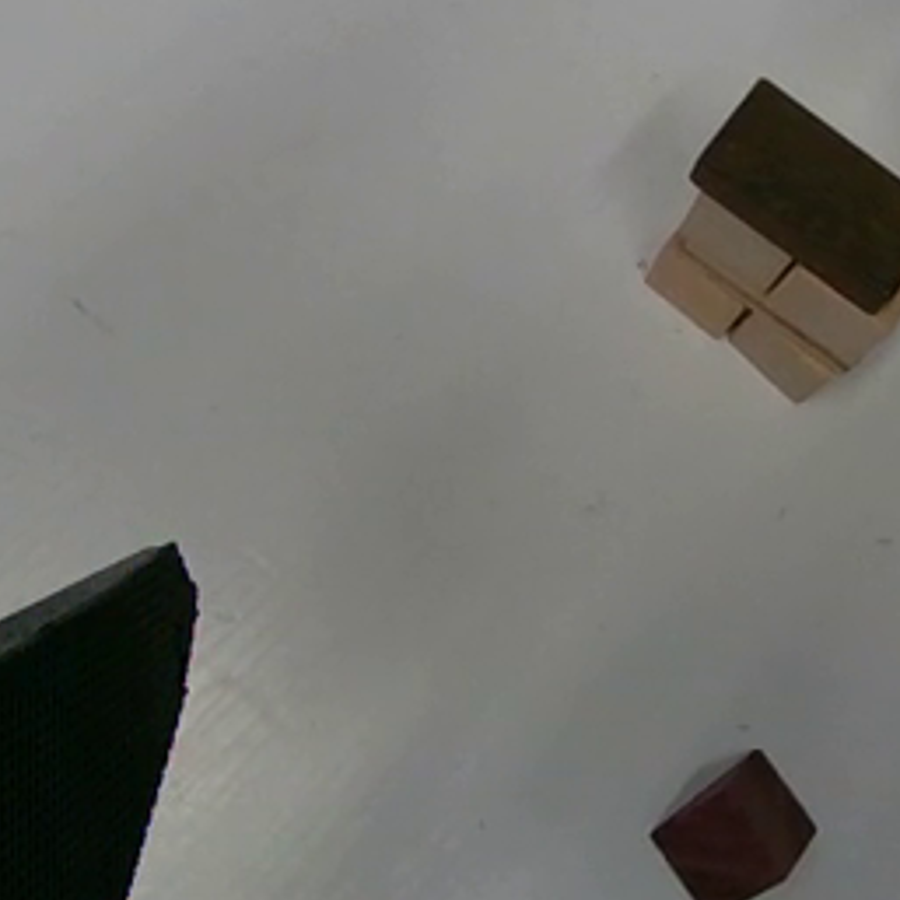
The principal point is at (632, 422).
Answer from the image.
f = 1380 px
Q1. Compute the position of the wood block tower relative to the camera in cm. Axis convention: x right, y down, z forward.
A1. (4.2, -4.5, 34.8)

